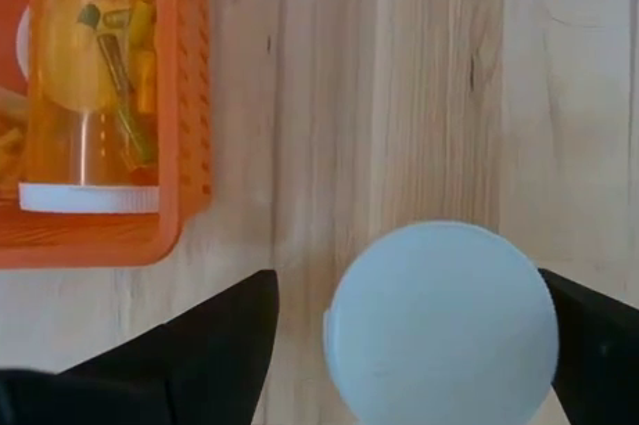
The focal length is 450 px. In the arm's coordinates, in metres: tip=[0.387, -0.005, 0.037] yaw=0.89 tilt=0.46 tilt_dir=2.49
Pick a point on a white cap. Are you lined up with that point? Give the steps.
White cap: pixel (442, 335)
Spot straight below the gripper: (406, 289)
Gap right in the image ≈ 0.006 m
Gap up in the image ≈ -0.007 m
Image right, in the arm's axes = (cos(yaw), sin(yaw)) = (cos(0.89), sin(0.89)) = (0.629, 0.777)
Image up, in the arm's axes = (-sin(yaw), cos(yaw)) = (-0.777, 0.629)
Move = gap right × image right + gap up × image up = 0.006 × (0.629, 0.777) + (-0.007) × (-0.777, 0.629) = (0.009, 0.000) m
New position = tip + move = (0.387, -0.005) + (0.009, 0.000) = (0.396, -0.005) m
Length of the move = √(0.009² + 0.000²) = 0.009 m
Lined up (within 0.02 m)? 0.009 < 0.02, so yes
